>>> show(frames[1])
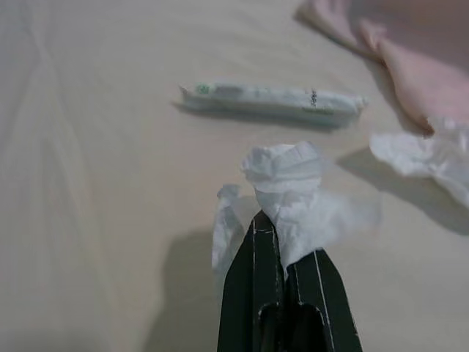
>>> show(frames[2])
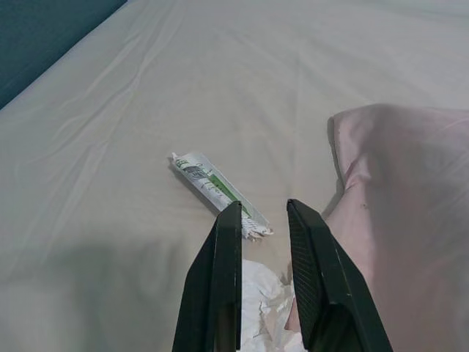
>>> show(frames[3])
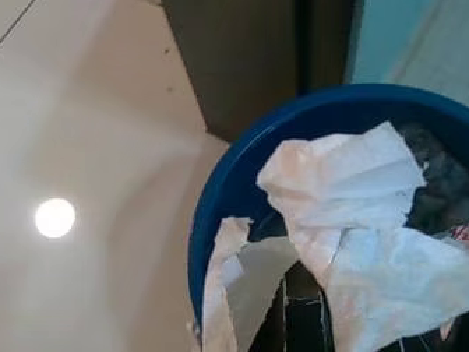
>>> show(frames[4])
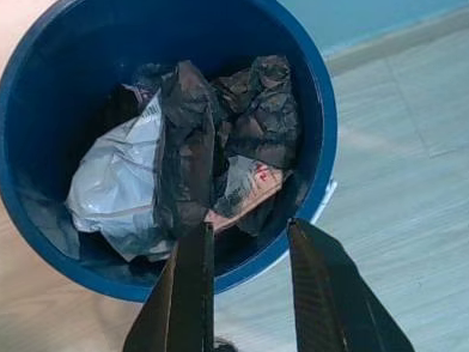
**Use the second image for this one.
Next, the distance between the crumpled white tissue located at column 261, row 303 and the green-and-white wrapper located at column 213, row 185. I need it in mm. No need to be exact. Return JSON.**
{"estimate_mm": 127}

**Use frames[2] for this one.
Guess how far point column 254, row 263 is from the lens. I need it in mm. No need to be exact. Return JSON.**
{"estimate_mm": 269}

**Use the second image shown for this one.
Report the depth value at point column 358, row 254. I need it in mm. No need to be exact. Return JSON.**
{"estimate_mm": 280}

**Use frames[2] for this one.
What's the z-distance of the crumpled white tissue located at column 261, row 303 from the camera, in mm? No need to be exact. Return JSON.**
{"estimate_mm": 245}

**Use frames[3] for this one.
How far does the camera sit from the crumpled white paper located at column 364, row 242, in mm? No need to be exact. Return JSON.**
{"estimate_mm": 88}

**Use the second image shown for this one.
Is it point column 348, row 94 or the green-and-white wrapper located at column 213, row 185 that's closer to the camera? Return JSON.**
{"estimate": "green-and-white wrapper located at column 213, row 185"}

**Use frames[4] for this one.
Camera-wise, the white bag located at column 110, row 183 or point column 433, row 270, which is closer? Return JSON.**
{"estimate": "white bag located at column 110, row 183"}

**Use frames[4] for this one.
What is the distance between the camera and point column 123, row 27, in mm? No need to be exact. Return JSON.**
{"estimate_mm": 489}

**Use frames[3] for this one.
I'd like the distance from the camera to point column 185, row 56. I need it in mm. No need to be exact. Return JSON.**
{"estimate_mm": 619}

